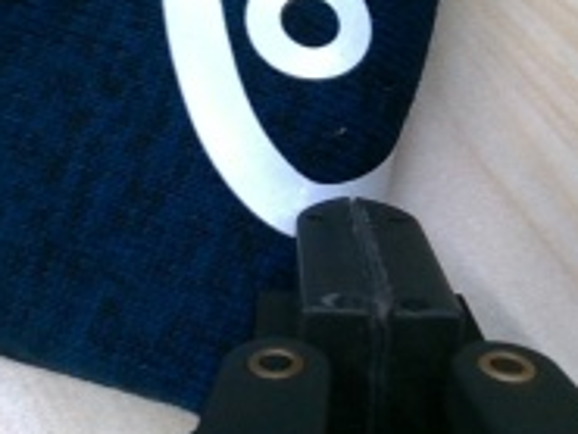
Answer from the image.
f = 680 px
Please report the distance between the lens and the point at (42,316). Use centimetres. 11.9 centimetres
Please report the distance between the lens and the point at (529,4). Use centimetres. 14.9 centimetres
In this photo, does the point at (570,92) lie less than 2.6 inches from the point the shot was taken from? no
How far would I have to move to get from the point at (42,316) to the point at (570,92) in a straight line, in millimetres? 113 millimetres
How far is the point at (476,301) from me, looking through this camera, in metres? 0.127 metres
